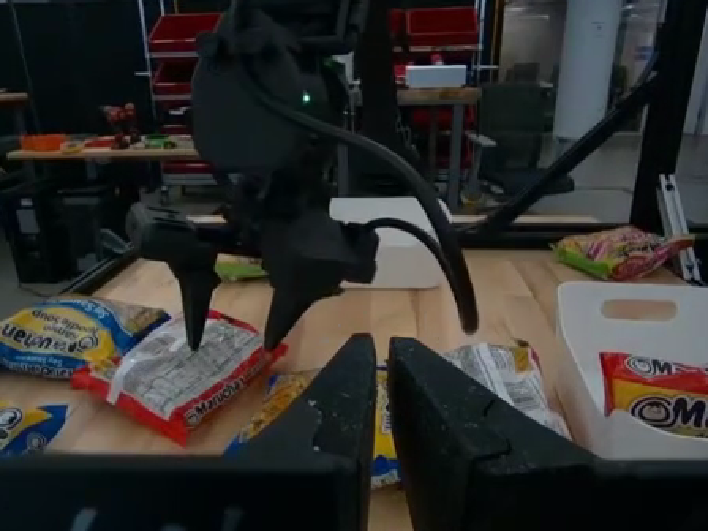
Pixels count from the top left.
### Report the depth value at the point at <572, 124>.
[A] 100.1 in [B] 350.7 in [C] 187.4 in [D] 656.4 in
C

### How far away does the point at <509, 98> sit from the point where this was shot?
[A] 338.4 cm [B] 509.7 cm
A

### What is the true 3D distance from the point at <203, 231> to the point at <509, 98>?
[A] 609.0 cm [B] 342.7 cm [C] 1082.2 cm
B

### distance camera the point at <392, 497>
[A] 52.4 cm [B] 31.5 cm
B

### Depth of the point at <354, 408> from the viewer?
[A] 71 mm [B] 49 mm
A

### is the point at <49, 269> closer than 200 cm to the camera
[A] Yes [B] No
B

